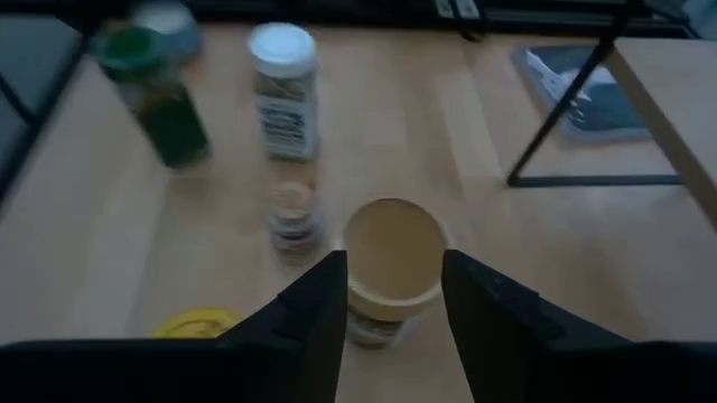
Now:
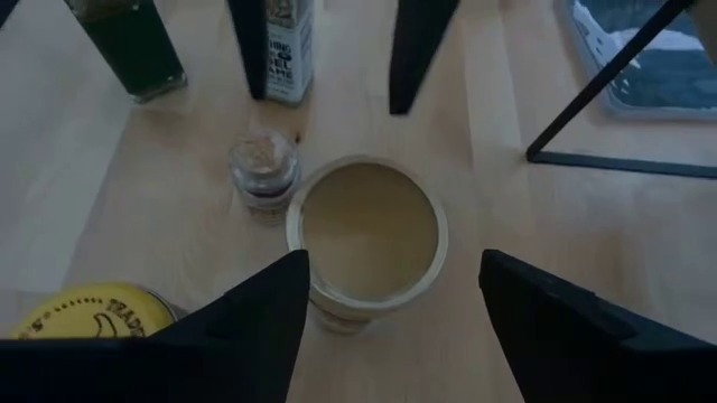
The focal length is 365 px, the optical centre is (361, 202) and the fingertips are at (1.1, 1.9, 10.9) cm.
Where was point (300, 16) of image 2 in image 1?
[310, 90]
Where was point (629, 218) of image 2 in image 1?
[600, 227]
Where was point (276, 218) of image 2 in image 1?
[303, 259]
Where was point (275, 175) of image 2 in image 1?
[303, 219]
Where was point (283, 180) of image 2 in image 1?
[309, 224]
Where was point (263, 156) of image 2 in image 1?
[293, 204]
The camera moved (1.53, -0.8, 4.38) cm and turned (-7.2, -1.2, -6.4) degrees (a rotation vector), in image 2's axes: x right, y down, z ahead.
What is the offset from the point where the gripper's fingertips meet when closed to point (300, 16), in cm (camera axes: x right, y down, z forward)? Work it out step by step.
Same point in image 1: (310, 90)
Lens distortion: small
With the camera's turn undone = (310, 90) rotated by (7.2, 1.2, 6.4) degrees = (331, 33)
Disparity in x = 331 - 300 = 31 px
Pixels from centre = 331 - 361 = -30 px
Depth = (focal length · move right - pixels from centre · move ahead) / disparity = (365 · 1.53 - (-30) · 4.38) / 31 = (558.45 - (-131.4)) / 31 = 689.85 / 31 = 22.3 cm
Right of the camera = (x - centre x) · depth / focal length = (300 - 361) · 22.3 / 365 = -3.7 cm
Down from the camera = (y - centre y) · depth / focal length = (16 - 202) · 22.3 / 365 = -11.4 cm
Offset = (right, down, depth) - fingertips = (-3.7, -11.4, 22.3) - (1.1, 1.9, 10.9) = (-4.8, -13.3, 11.4) cm
Between the fingers? no
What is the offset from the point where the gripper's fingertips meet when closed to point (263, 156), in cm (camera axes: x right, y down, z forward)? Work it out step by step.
Same point in image 1: (293, 204)
Lens distortion: small
With the camera's turn undone = (293, 204) rotated by (7.2, 1.2, 6.4) degrees = (303, 151)
Disparity in x = 303 - 263 = 40 px
Pixels from centre = 303 - 361 = -58 px
Depth = (focal length · move right - pixels from centre · move ahead) / disparity = (365 · 1.53 - (-58) · 4.38) / 40 = (558.45 - (-254.04)) / 40 = 812.49 / 40 = 20.3 cm
Right of the camera = (x - centre x) · depth / focal length = (263 - 361) · 20.3 / 365 = -5.5 cm
Down from the camera = (y - centre y) · depth / focal length = (156 - 202) · 20.3 / 365 = -2.6 cm
Offset = (right, down, depth) - fingertips = (-5.5, -2.6, 20.3) - (1.1, 1.9, 10.9) = (-6.6, -4.5, 9.4) cm
Between the fingers? no
